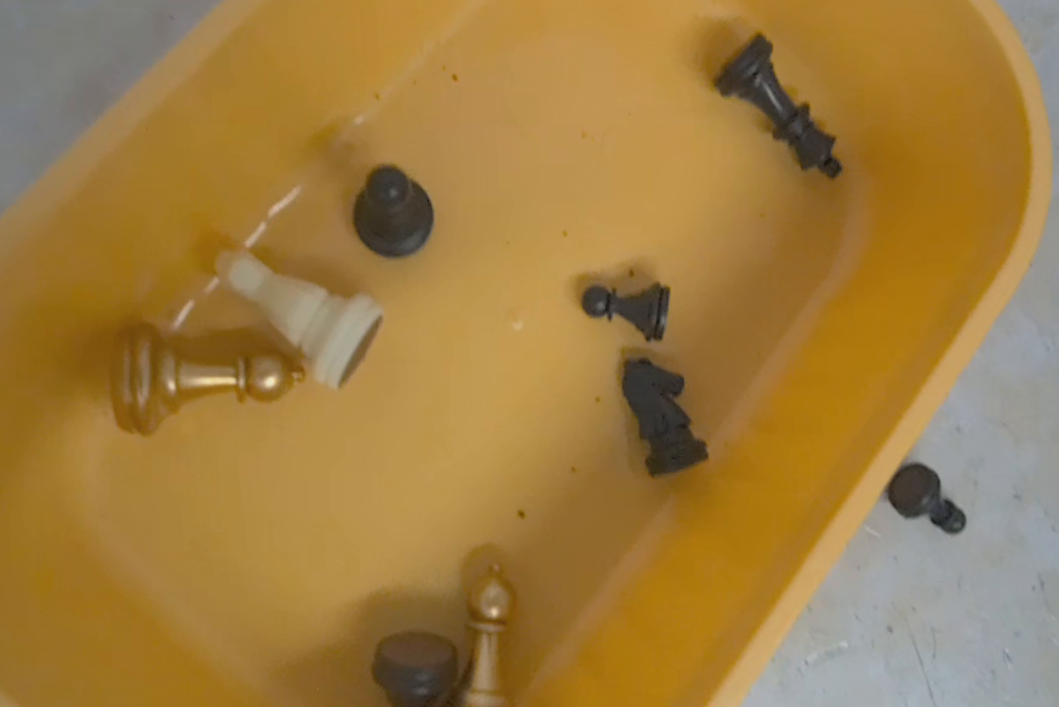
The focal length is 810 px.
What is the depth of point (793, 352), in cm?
23.8
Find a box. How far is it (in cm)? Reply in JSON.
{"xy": [937, 74], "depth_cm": 21.0}
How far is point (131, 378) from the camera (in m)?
0.191
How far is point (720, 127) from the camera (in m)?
0.246
